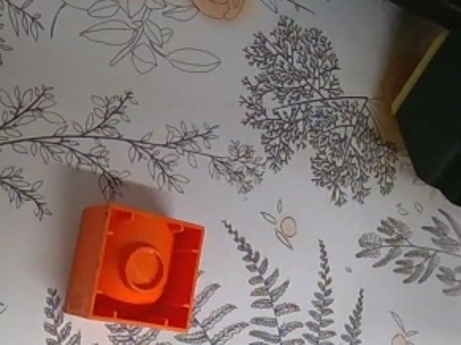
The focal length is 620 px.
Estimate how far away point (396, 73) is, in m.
0.262
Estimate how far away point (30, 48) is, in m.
0.179
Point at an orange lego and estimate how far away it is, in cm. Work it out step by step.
Location: (133, 272)
Edges: (75, 257), (197, 276)
Apparent span = sqrt((197 - 75)^2 + (276 - 257)^2) = 123 px
True span: about 3.6 cm
Distance = focal length * true span / apparent span = 620 * 3.6 / 123 = 18.1 cm
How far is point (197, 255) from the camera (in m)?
0.182
